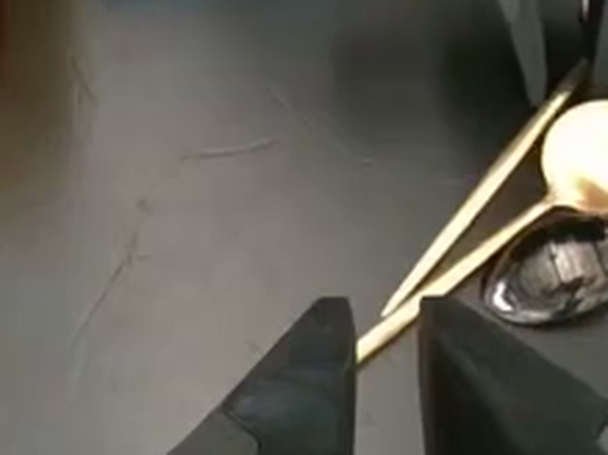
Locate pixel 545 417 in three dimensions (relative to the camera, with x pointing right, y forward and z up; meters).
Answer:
(0.020, 0.074, -0.015)

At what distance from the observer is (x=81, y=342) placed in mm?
322

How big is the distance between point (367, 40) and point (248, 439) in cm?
30.4

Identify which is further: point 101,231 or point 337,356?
point 101,231

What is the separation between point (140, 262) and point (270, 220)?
1.98 inches

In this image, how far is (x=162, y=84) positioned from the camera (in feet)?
1.193

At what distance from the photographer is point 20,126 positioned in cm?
36.5

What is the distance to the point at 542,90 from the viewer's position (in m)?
0.325

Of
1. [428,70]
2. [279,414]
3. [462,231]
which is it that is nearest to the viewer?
[279,414]

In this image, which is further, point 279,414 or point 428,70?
point 428,70

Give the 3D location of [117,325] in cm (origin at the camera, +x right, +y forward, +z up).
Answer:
(-6.6, 32.3, -3.5)

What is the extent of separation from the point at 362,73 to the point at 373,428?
13.8 cm

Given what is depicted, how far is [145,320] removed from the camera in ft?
1.057

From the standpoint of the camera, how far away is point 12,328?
0.328 meters

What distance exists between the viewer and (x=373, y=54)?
0.355 metres

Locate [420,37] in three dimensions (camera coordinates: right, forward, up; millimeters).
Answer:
(46, 355, 76)

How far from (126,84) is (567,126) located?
0.175m

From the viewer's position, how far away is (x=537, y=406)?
76 mm

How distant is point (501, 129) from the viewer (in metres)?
0.333

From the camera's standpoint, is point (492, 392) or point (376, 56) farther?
point (376, 56)

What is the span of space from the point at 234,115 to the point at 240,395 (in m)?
0.282

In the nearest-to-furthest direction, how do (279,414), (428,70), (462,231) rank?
(279,414), (462,231), (428,70)

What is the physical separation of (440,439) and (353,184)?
9.53 inches
